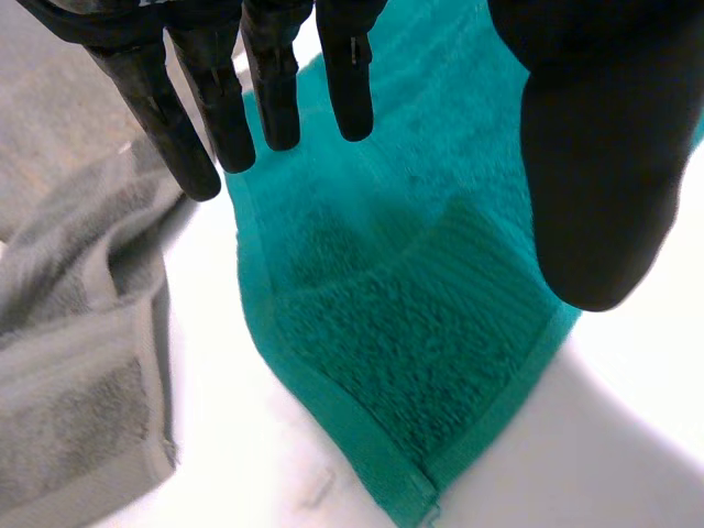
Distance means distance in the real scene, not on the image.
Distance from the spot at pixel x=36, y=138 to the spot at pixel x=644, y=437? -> 0.648 metres
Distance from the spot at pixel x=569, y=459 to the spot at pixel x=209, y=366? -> 0.160 metres
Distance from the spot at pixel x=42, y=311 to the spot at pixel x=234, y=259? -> 0.120 metres
